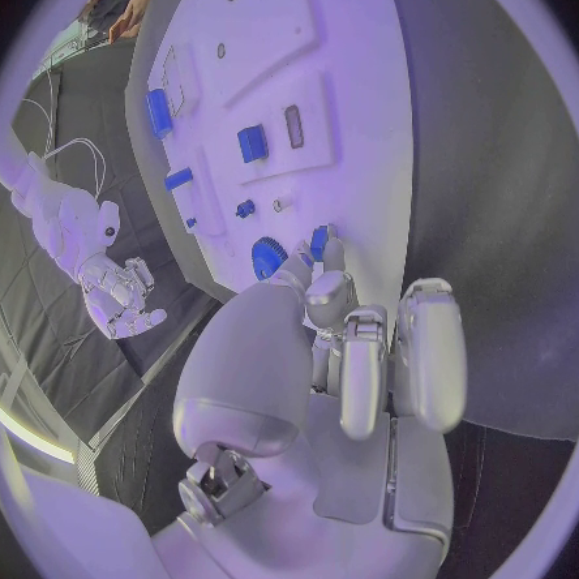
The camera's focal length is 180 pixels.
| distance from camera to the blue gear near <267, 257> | 19.0cm. |
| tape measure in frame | NO. |
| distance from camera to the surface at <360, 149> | 9.4cm. |
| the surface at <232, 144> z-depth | 15.0cm. |
